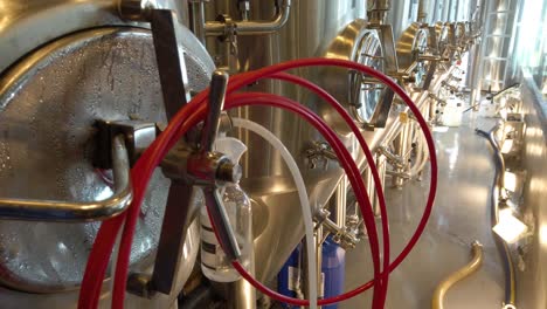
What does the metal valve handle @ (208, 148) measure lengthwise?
11.0 in.

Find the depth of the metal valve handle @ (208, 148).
30.2 in.

